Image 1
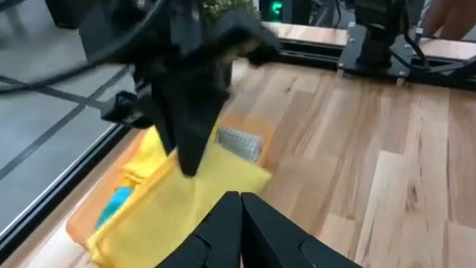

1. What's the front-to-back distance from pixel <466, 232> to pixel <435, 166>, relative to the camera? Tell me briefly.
Just about 3 in.
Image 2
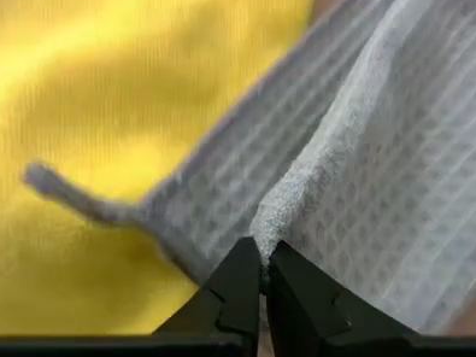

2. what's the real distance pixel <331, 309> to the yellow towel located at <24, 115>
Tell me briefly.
Estimated: 4 in.
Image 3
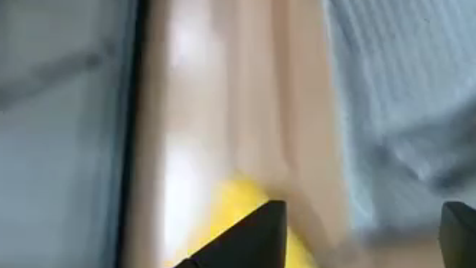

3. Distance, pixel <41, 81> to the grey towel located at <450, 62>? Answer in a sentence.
The distance is about 87 in.
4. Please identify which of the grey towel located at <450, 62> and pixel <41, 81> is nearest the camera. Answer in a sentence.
Pretty sure it's the grey towel located at <450, 62>.
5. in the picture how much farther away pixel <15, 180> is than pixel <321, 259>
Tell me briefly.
73 in farther.
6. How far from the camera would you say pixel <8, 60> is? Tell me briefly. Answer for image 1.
Estimated at 108 in.
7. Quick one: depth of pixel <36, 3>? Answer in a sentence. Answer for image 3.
That's 98 in.
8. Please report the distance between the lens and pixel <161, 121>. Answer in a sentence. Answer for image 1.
It's roughly 11 in from the lens.
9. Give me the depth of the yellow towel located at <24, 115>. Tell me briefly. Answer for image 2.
5 in from the camera.
